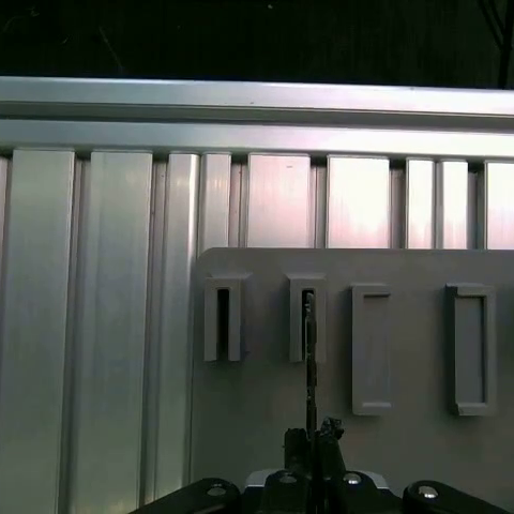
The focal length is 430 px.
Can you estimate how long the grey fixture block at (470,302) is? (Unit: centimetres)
Roughly 5.9 cm.
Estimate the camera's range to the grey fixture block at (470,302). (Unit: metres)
Roughly 0.194 m.
